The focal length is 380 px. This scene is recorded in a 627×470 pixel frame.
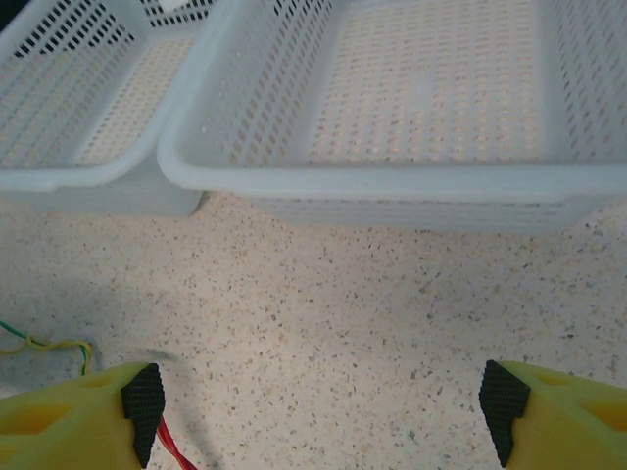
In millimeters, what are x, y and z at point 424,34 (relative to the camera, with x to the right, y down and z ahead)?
(102, -190, 353)

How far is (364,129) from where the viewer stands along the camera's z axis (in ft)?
1.033

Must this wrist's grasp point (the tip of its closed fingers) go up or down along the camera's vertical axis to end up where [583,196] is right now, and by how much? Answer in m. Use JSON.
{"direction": "up", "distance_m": 0.051}

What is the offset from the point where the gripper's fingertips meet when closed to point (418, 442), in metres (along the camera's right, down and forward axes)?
(0.054, 0.074, 0.110)

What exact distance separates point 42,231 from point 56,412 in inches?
14.98

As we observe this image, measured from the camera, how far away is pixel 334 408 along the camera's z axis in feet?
0.732

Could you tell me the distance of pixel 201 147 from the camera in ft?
0.755

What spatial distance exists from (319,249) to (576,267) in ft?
0.529

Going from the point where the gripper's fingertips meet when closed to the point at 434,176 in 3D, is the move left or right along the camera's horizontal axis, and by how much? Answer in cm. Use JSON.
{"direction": "right", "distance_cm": 4.8}

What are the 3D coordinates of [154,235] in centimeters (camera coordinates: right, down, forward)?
(-14.0, -0.3, 33.3)

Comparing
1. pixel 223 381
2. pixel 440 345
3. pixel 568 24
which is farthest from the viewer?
pixel 568 24

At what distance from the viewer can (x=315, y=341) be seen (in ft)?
0.808

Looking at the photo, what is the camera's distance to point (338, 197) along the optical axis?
0.568 ft

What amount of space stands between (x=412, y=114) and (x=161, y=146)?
0.197m

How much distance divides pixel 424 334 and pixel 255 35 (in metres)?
0.247

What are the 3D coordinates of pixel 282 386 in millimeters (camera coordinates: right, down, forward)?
(-20, 92, 238)

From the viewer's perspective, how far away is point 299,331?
25.3 centimetres

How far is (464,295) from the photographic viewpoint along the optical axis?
23.5 centimetres

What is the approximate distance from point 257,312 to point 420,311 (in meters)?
0.110

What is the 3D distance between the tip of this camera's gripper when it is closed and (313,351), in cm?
15.5

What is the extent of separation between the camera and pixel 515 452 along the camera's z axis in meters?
0.080

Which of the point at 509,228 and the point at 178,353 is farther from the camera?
the point at 178,353

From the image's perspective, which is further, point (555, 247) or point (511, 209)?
point (555, 247)

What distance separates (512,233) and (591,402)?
0.191m

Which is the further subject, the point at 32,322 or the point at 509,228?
the point at 32,322

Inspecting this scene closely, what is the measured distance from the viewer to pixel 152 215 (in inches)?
13.10

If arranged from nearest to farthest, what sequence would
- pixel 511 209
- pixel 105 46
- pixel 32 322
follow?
pixel 511 209 < pixel 32 322 < pixel 105 46
